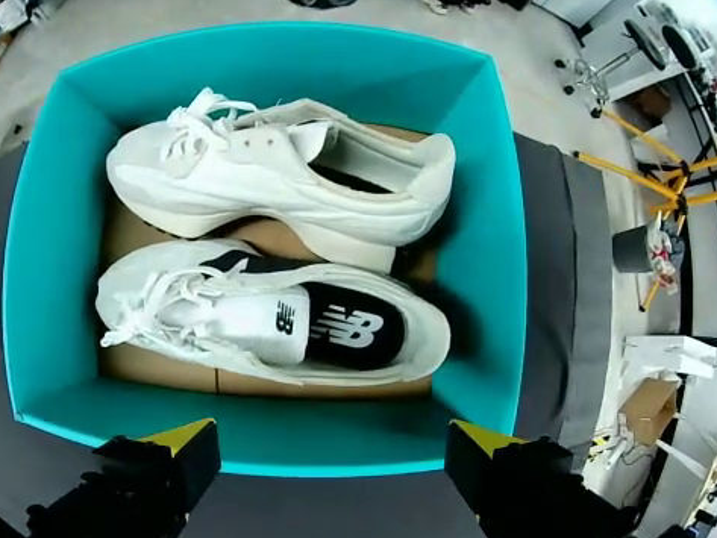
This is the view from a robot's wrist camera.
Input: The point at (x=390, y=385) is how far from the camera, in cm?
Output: It's 28.8 cm away.
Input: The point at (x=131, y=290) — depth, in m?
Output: Approximately 0.198 m.
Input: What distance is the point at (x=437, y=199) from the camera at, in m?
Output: It's about 0.194 m away.
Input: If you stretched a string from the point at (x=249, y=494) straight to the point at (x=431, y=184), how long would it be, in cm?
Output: Around 33.8 cm.
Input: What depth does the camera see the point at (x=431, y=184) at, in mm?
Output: Roughly 186 mm from the viewpoint.
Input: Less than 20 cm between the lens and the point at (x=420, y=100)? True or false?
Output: false
